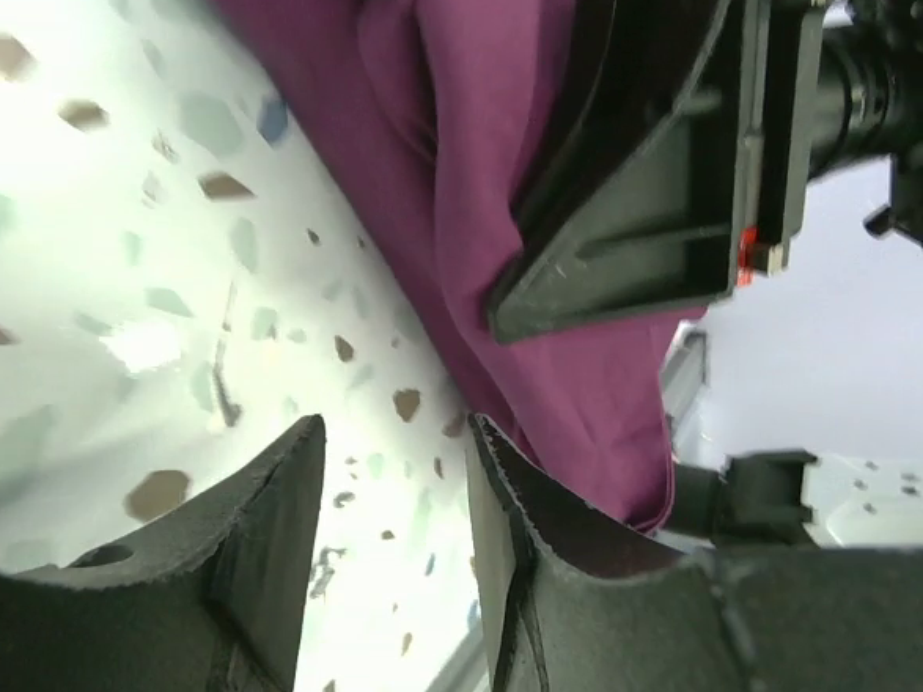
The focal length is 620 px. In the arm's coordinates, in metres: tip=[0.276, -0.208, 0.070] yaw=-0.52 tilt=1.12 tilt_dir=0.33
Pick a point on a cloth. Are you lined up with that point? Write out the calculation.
Cloth: at (414, 52)
Going straight down, the gripper lands at: (225, 388)
Gap right in the picture: about 0.013 m
Gap up in the picture: about 0.090 m
Picture right, in the arm's axes = (cos(yaw), sin(yaw)) = (cos(-0.52), sin(-0.52)) = (0.868, -0.497)
Picture up, in the arm's axes = (-sin(yaw), cos(yaw)) = (0.497, 0.868)
Move = gap right * picture right + gap up * picture up = 0.013 * (0.868, -0.497) + 0.090 * (0.497, 0.868) = (0.056, 0.072) m
Target = tip + move = (0.276, -0.208) + (0.056, 0.072) = (0.332, -0.136) m
Length of the move = sqrt(0.056^2 + 0.072^2) = 0.091 m
Lined up (within 0.02 m)? 0.091 >= 0.02, so no
